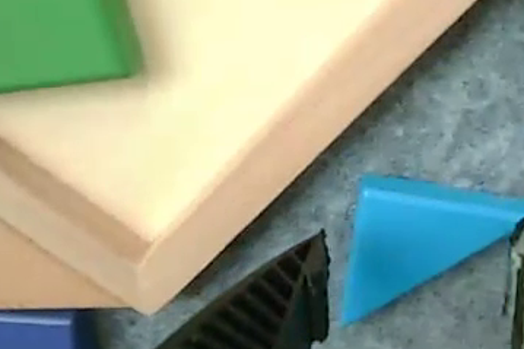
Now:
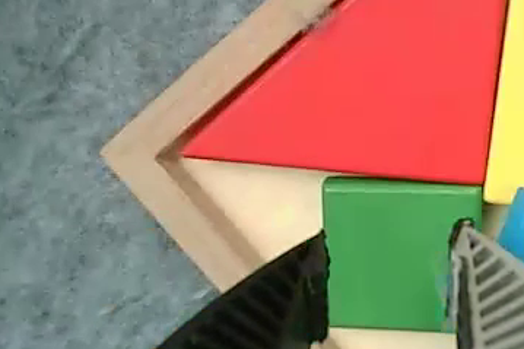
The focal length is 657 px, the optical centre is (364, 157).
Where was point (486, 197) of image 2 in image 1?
out of view
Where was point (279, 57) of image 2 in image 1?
out of view
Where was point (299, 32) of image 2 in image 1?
out of view
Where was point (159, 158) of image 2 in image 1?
out of view
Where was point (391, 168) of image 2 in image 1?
out of view
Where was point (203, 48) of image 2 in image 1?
out of view
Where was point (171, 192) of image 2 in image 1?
out of view
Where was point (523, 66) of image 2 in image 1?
out of view
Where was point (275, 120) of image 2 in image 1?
out of view
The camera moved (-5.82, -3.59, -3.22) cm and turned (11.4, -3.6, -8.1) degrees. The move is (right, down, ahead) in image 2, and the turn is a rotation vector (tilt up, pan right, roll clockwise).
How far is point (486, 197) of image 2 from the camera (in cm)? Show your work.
In image 1: out of view, so can't triangulate
Depth ≈ 14.1 cm
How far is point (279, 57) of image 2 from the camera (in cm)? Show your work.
In image 1: out of view, so can't triangulate
Depth ≈ 14.4 cm
